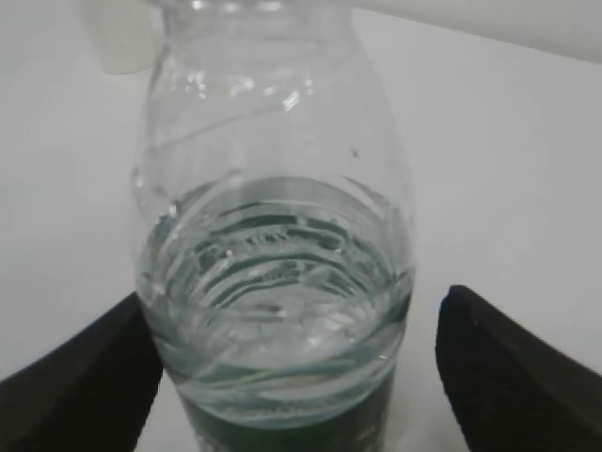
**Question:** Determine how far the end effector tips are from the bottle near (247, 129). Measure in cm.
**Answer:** Around 24.0 centimeters.

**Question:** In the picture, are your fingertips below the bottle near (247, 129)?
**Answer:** Yes.

